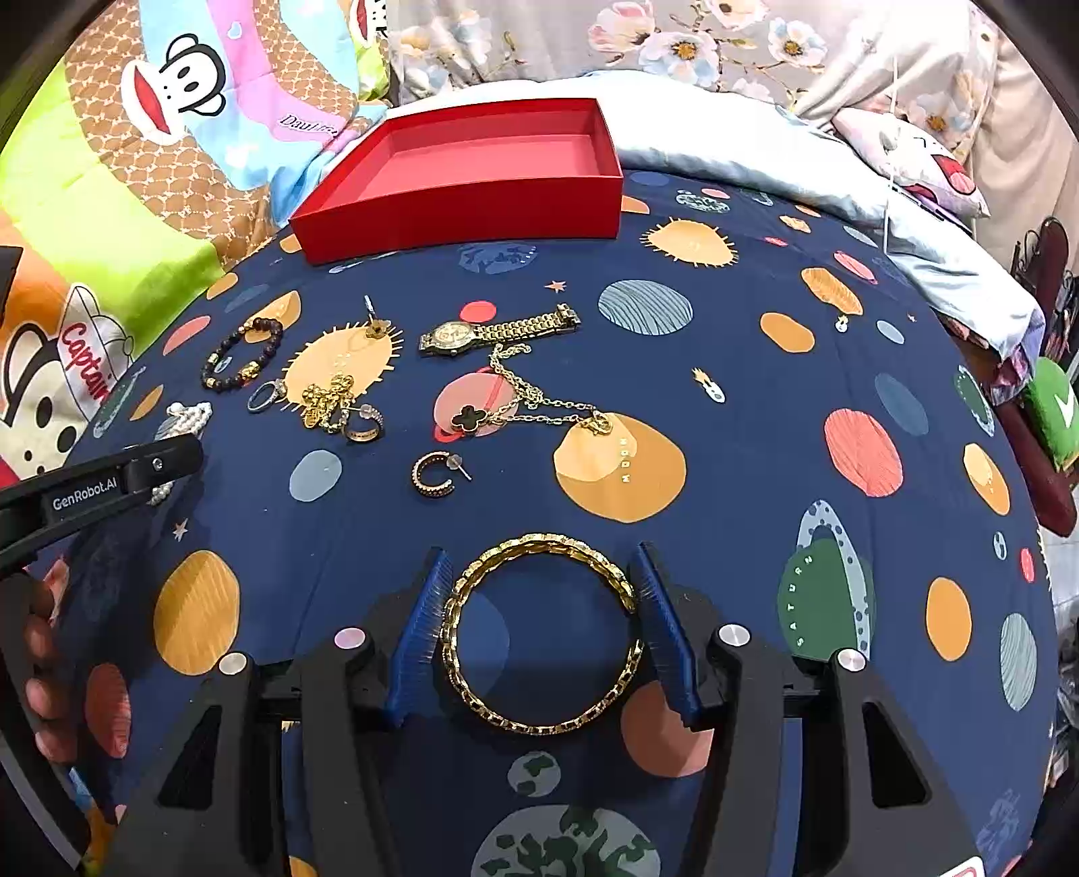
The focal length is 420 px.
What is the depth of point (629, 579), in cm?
12.3
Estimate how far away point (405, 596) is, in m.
0.089
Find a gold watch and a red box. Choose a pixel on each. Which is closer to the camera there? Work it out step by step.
Gold watch: at (455, 336), depth ≈ 19.2 cm
Red box: at (507, 168), depth ≈ 32.9 cm
Compare the depths: 19.2 < 32.9
Closer: gold watch
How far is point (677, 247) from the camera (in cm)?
25.2
